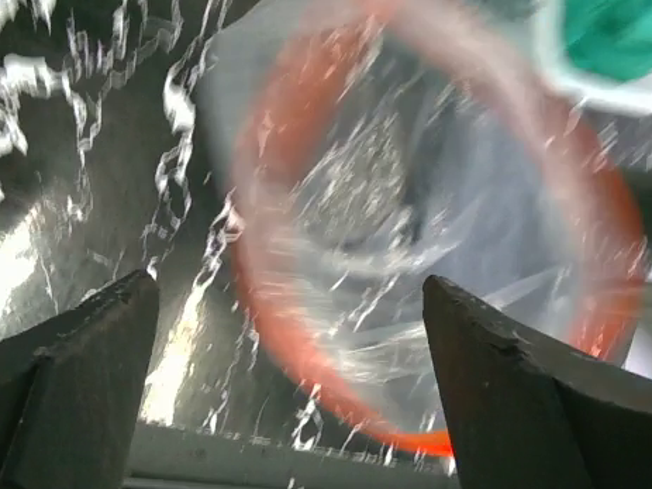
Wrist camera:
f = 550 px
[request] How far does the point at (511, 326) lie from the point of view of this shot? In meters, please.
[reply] The camera is 0.11 m from the point at (511, 326).
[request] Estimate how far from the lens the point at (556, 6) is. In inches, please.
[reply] That's 15 in.
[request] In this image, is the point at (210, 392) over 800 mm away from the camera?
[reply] No
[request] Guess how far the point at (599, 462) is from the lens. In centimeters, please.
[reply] 6 cm from the camera.
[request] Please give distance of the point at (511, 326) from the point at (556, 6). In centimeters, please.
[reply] Approximately 33 cm.
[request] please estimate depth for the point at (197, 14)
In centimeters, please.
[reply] The point at (197, 14) sits about 31 cm away.
